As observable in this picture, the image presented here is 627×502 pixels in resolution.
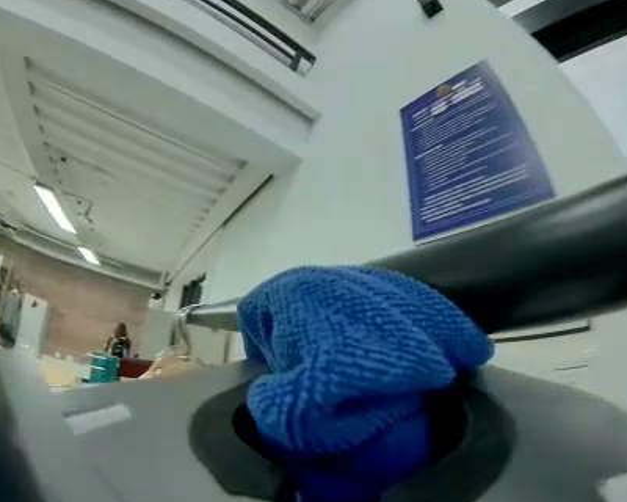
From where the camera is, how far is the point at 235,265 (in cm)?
153.0

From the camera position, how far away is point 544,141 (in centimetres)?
28.0

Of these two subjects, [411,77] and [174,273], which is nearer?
[411,77]

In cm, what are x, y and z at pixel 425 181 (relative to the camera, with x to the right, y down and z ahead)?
(26.0, -16.4, 49.8)

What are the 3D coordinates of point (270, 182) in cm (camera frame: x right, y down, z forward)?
(-27.6, -41.9, 145.5)

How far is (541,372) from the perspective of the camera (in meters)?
0.233

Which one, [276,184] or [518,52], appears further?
[276,184]

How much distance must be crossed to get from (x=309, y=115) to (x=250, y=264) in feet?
2.907

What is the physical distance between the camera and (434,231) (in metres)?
0.449

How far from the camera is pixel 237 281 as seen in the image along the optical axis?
142.3cm

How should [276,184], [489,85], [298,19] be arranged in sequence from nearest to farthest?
[489,85]
[276,184]
[298,19]

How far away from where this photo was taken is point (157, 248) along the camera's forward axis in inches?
137.40

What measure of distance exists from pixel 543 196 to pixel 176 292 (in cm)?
554.8

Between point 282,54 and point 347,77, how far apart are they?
3.094 feet

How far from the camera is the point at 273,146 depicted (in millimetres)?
1116

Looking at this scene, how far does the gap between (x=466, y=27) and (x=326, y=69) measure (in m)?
1.091

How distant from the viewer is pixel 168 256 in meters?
3.821

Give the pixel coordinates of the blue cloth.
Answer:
(351, 363)
